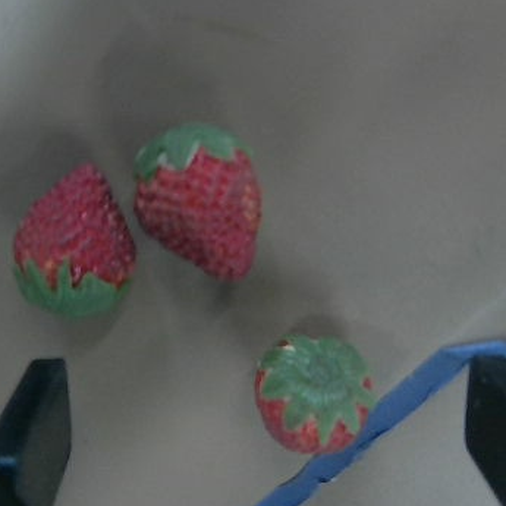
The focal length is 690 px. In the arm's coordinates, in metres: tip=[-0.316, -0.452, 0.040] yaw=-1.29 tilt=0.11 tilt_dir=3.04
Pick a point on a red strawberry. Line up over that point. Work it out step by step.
Red strawberry: at (75, 247)
Where the gripper would land: (264, 305)
Offset right in the image ≈ -0.046 m
Offset up in the image ≈ 0.027 m
Image right, in the arm's axes = (cos(yaw), sin(yaw)) = (cos(-1.29), sin(-1.29)) = (0.277, -0.961)
Image up, in the arm's axes = (-sin(yaw), cos(yaw)) = (0.961, 0.277)
Move = offset right · image right + offset up · image up = -0.046 · (0.277, -0.961) + 0.027 · (0.961, 0.277) = (0.013, 0.052) m
Target = tip + move = (-0.316, -0.452) + (0.013, 0.052) = (-0.303, -0.400) m
Length of the move = √(0.013² + 0.052²) = 0.054 m
Already lined up (within 0.02 m)? 0.054 ≥ 0.02, so no
